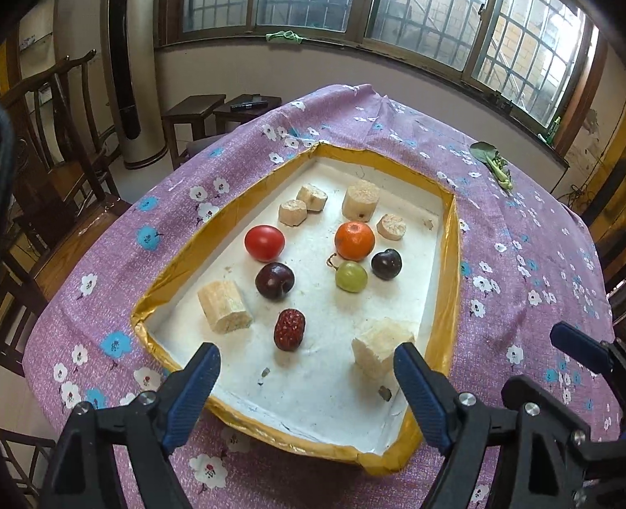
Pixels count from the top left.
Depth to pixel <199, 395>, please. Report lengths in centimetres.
roughly 7.8 centimetres
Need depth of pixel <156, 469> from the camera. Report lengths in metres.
roughly 0.036 metres
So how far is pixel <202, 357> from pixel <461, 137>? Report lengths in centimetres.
roughly 75.1 centimetres
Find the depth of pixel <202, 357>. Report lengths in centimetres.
roughly 9.0 centimetres
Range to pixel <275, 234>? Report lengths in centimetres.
roughly 20.4 centimetres
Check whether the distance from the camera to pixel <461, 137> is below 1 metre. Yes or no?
yes
